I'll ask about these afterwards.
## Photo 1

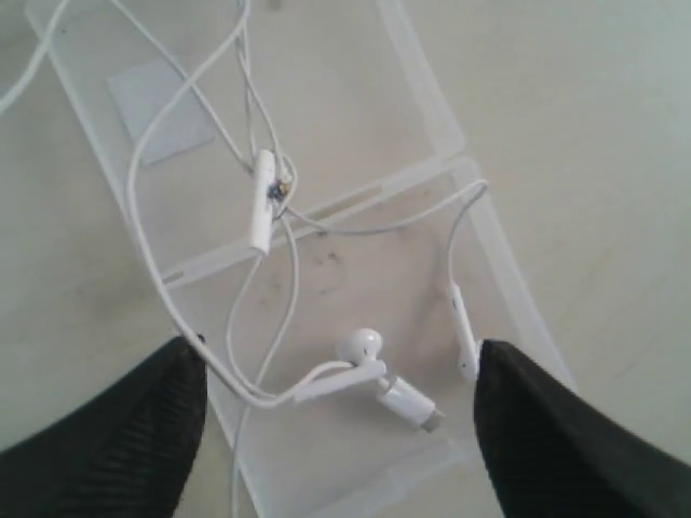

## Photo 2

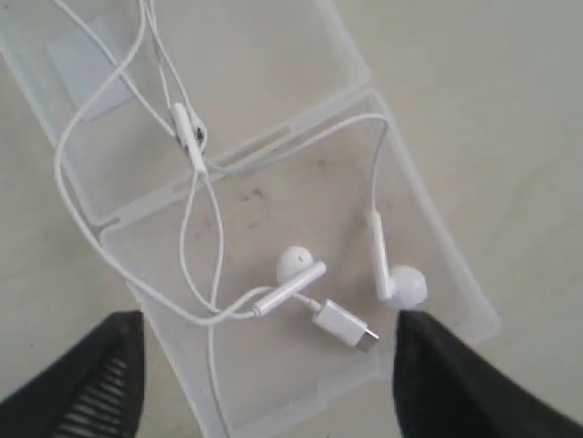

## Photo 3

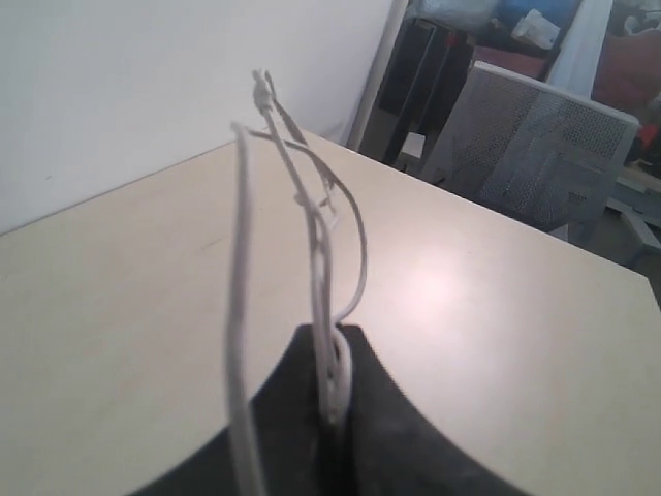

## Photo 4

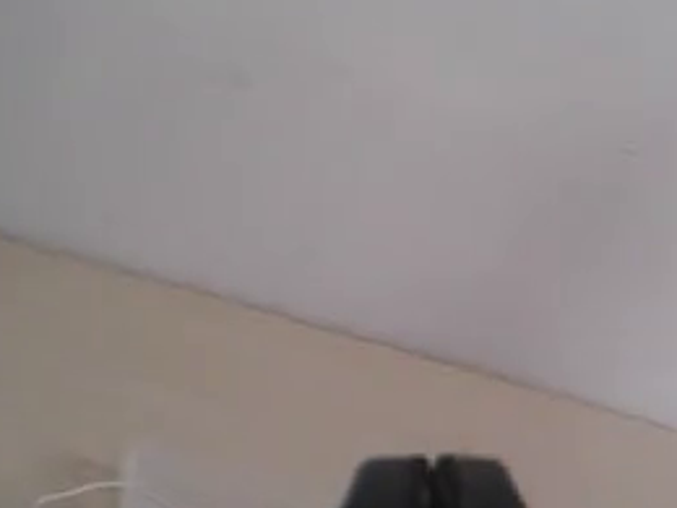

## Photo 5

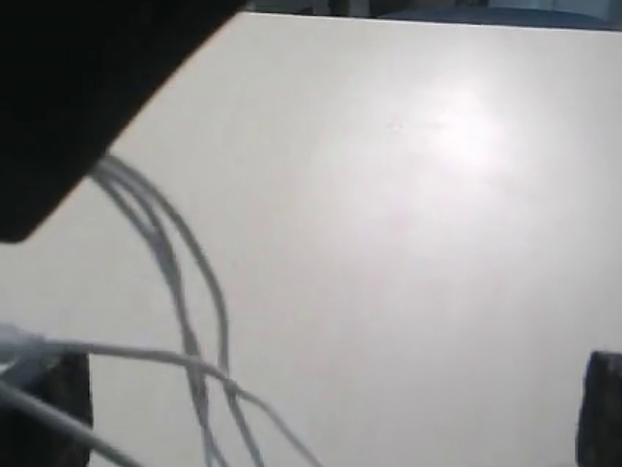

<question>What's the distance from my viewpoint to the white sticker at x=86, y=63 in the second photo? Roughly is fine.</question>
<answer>The white sticker at x=86, y=63 in the second photo is at a depth of 21 centimeters.</answer>
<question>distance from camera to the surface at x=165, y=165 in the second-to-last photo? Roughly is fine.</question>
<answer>Seen from the camera, the surface at x=165, y=165 in the second-to-last photo lies at a depth of 67 centimeters.</answer>
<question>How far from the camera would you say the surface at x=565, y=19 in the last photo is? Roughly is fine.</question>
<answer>The camera is separated from the surface at x=565, y=19 in the last photo by 129 centimeters.</answer>
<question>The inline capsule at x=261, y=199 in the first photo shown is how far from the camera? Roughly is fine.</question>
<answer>Seen from the camera, the inline capsule at x=261, y=199 in the first photo shown lies at a depth of 16 centimeters.</answer>
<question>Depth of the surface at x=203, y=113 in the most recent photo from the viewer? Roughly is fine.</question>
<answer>The photo places the surface at x=203, y=113 in the most recent photo at a depth of 65 centimeters.</answer>
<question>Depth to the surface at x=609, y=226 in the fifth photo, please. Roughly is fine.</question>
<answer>The camera sees the surface at x=609, y=226 in the fifth photo at a depth of 50 centimeters.</answer>
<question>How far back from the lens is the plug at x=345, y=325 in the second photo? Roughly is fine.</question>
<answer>The camera depth at the plug at x=345, y=325 in the second photo is 21 centimeters.</answer>
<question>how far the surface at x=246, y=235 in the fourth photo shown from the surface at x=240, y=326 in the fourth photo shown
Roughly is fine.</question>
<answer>Going straight from the surface at x=246, y=235 in the fourth photo shown to the surface at x=240, y=326 in the fourth photo shown covers 5 centimeters.</answer>
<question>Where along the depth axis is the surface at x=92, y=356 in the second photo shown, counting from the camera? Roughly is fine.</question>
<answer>The surface at x=92, y=356 in the second photo shown is at a depth of 9 centimeters.</answer>
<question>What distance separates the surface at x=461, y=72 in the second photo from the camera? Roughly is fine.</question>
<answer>The depth of the surface at x=461, y=72 in the second photo is 20 centimeters.</answer>
